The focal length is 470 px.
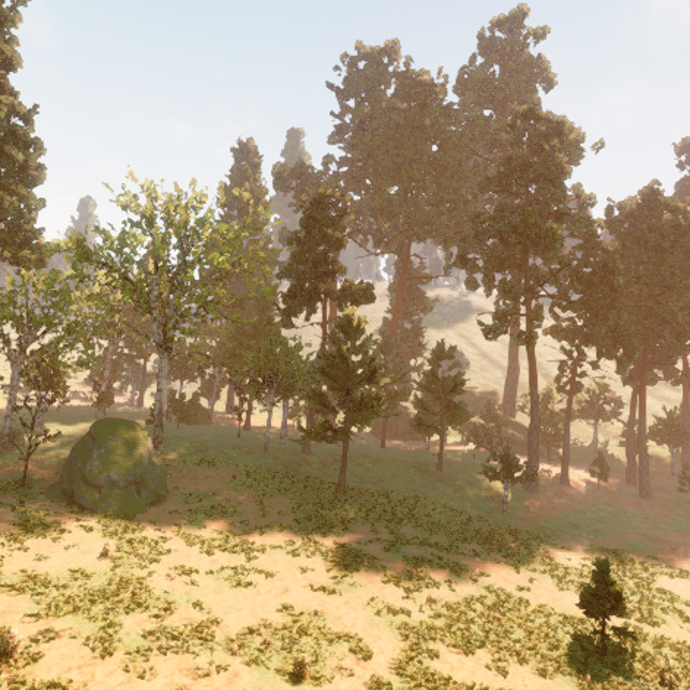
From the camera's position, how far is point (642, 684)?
18.4 meters

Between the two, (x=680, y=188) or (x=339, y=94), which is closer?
(x=339, y=94)

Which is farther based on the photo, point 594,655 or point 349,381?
point 349,381

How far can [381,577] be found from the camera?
24.8 meters

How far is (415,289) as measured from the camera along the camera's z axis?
6435 centimetres

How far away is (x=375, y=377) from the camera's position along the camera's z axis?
1418 inches

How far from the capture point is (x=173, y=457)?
122 ft

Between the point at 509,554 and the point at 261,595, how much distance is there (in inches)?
642

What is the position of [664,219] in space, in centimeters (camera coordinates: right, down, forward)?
(3754, -1514, 5648)

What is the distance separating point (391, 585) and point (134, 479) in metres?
17.7

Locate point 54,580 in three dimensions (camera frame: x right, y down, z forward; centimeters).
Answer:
(-1165, 934, 1909)

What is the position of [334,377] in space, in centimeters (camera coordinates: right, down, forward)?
(-91, 240, 3768)

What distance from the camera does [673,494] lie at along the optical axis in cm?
4936

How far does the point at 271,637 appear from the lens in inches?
735

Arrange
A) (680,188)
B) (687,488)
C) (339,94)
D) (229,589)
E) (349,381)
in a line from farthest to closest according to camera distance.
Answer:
(680,188)
(339,94)
(687,488)
(349,381)
(229,589)

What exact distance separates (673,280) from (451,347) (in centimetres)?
2380

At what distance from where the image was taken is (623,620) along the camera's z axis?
23.5 metres

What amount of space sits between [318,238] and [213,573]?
2701 centimetres

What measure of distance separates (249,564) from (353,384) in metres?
15.3

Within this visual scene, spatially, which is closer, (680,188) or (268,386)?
(268,386)

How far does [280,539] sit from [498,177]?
3636 centimetres

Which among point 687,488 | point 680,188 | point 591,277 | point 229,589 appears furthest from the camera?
point 680,188

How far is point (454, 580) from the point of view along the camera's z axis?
84.2 ft
